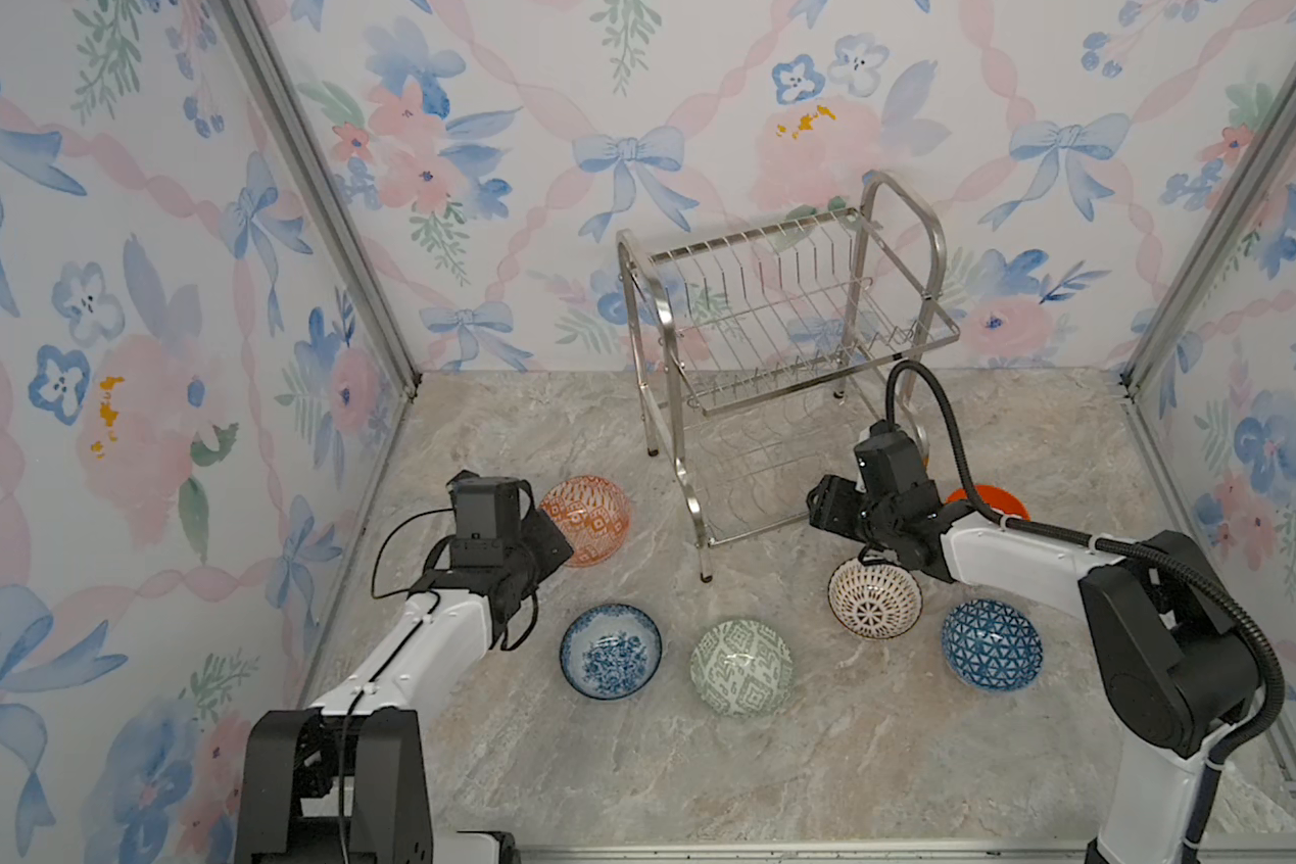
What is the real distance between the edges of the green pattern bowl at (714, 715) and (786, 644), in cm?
11.5
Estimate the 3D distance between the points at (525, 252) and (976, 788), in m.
0.90
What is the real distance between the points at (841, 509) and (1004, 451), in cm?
37.7
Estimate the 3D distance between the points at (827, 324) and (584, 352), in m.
0.39
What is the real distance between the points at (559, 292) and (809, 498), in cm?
48.9
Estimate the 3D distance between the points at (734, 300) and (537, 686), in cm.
61.5
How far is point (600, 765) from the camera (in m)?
0.85
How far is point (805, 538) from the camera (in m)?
1.04
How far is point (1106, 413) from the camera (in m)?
1.18
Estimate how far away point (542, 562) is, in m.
0.82
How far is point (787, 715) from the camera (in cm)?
88.9
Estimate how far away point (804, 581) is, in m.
1.00
